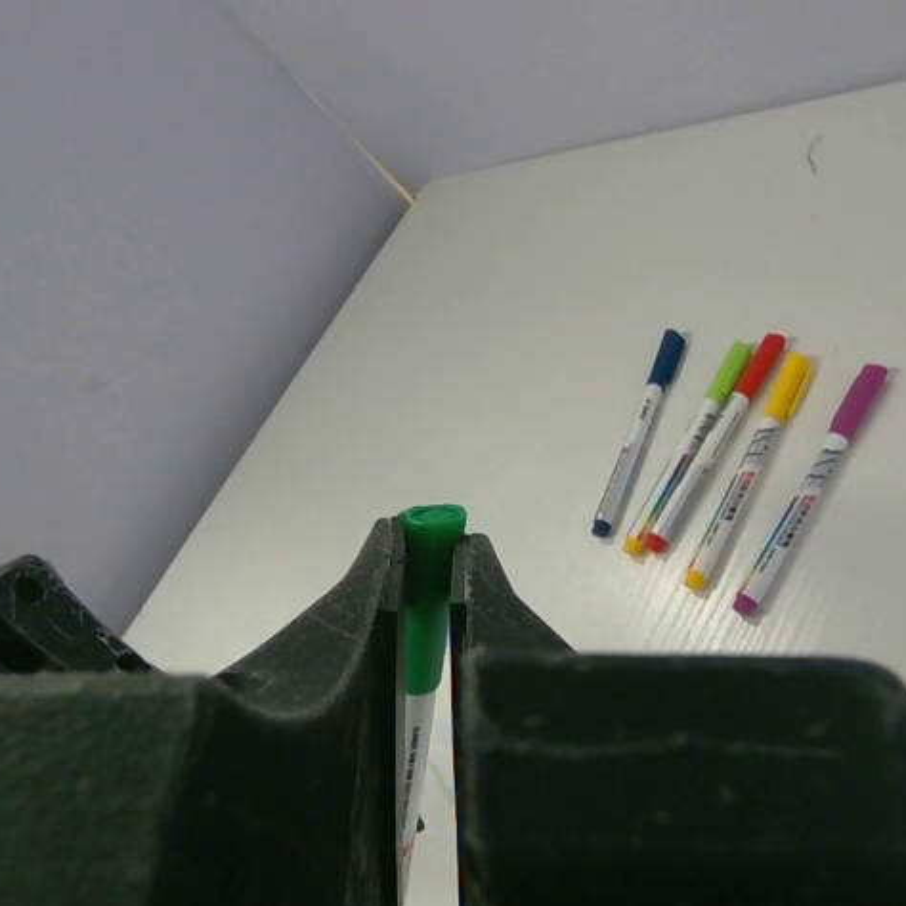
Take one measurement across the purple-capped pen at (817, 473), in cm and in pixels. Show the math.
Real size ≈ 14.1 cm
Edges: (739, 613), (878, 366)
Size in the image = √((878 − 739)² + (613 − 366)²) = 283 px
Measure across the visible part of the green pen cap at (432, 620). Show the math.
Real size ≈ 3.4 cm
Edges: (432, 505), (432, 690)
Size in the image = 690 − 505 = 185 px
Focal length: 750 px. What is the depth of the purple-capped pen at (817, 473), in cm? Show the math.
Distance from the camera = focal length × real size ÷ size in the image = 750 × 14.1 ÷ 283 = 37.4 cm
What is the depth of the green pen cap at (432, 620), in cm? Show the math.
Distance from the camera = focal length × real size ÷ size in the image = 750 × 3.4 ÷ 185 = 13.8 cm
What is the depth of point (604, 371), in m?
0.503
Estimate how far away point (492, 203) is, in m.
0.737
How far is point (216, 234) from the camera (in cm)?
78.5
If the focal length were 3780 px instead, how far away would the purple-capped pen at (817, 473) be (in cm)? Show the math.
Distance from the camera = focal length × real size ÷ size in the image = 3780 × 14.1 ÷ 283 = 188.3 cm
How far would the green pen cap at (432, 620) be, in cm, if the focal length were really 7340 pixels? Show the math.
Distance from the camera = focal length × real size ÷ size in the image = 7340 × 3.4 ÷ 185 = 134.9 cm
